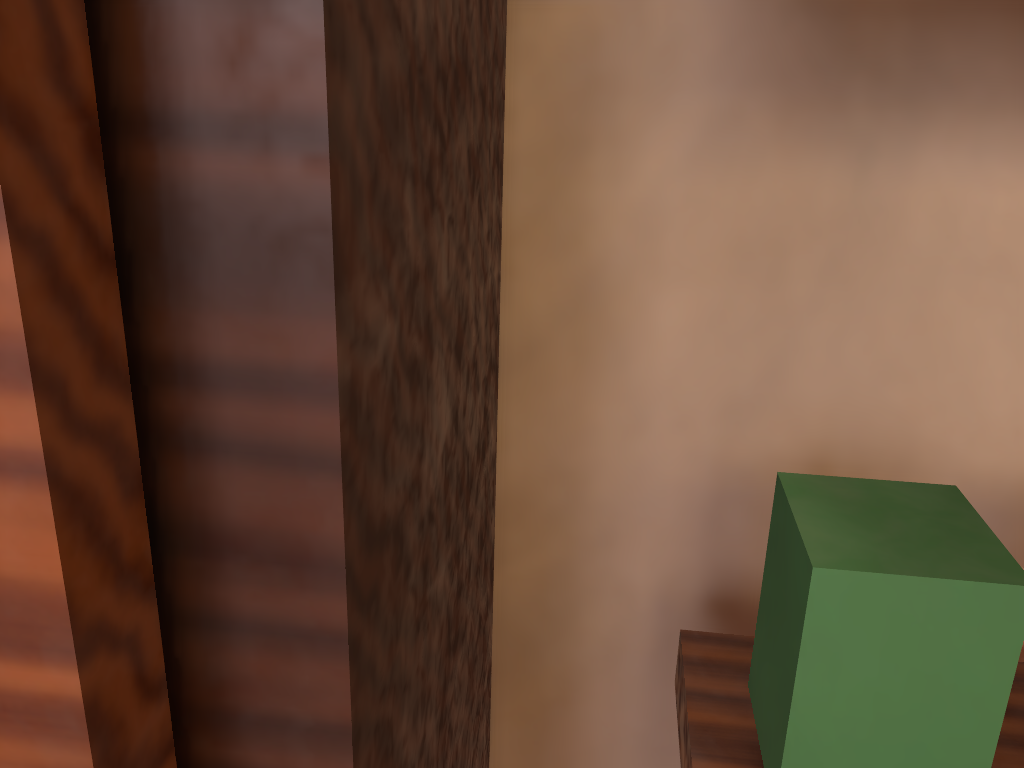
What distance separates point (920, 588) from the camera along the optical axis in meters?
0.496

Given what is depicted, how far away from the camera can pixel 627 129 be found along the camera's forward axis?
3.000 ft

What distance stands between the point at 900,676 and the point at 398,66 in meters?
0.443

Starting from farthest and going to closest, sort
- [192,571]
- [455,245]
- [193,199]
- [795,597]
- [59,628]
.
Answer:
1. [455,245]
2. [795,597]
3. [192,571]
4. [193,199]
5. [59,628]

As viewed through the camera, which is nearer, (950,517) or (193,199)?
(193,199)

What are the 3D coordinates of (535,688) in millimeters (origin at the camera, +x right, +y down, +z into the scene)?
(31, 397, 1153)

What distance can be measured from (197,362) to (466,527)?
0.431 metres

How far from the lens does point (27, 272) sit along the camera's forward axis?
0.989 feet

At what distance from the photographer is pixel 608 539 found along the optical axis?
42.12 inches

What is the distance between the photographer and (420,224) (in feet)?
1.742

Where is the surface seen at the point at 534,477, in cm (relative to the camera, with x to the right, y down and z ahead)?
(2.7, 11.2, 105.6)

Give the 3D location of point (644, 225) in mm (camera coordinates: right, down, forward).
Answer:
(141, -169, 944)

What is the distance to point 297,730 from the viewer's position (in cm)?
45.8

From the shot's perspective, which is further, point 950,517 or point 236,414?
point 950,517

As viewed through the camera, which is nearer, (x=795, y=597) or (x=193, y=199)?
(x=193, y=199)

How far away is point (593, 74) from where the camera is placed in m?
0.901

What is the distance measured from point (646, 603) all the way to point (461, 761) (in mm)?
329

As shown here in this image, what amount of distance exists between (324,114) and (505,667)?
92.8cm

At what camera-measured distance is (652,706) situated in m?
1.139

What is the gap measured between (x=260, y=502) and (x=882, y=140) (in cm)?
74.2

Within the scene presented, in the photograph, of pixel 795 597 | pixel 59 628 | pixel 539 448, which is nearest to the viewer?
pixel 59 628

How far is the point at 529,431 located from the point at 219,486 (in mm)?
641

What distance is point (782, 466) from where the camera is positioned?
1.012 metres
